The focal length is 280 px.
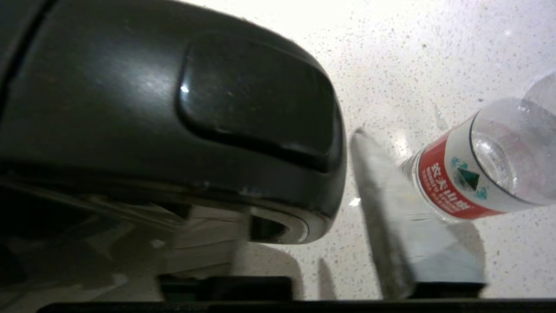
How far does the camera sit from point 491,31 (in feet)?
1.04

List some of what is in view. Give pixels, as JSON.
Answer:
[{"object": "clear water bottle", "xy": [455, 183]}]

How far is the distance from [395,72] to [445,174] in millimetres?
157

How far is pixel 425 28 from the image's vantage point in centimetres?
31.4

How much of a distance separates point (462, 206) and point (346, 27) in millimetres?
228

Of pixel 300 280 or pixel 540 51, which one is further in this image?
pixel 540 51

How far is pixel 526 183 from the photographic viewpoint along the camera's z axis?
13.8 cm

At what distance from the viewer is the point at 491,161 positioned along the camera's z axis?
14.6 cm

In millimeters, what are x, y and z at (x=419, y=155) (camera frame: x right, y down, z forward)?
(109, -2, 214)

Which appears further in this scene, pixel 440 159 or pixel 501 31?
pixel 501 31

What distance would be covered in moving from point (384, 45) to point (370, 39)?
17 mm

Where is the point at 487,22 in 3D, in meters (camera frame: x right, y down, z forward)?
(0.244, -0.159, 0.321)

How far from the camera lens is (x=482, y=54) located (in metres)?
0.31

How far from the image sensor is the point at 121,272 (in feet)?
0.67

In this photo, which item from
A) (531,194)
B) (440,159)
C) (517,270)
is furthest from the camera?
(517,270)

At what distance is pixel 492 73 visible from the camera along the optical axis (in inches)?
11.76

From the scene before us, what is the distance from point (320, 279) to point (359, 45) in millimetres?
240

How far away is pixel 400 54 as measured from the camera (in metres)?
0.30
